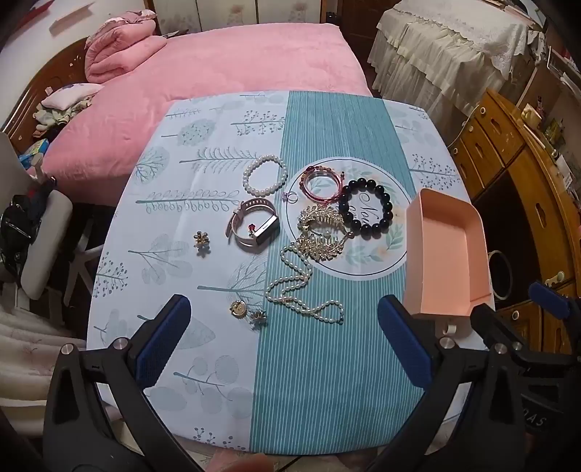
larger camera distance point 341,204 or point 383,58	point 383,58
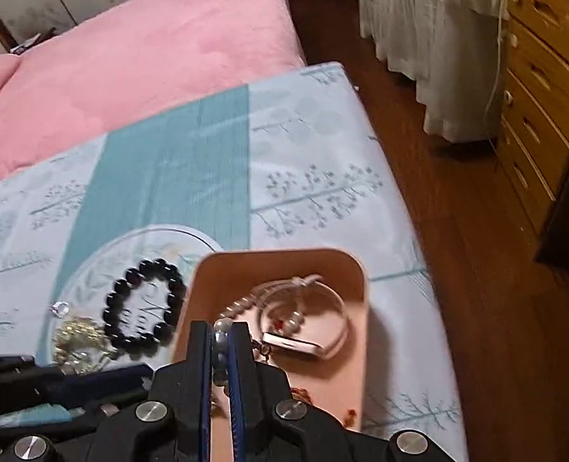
larger camera distance point 490,431 or point 311,85	point 490,431
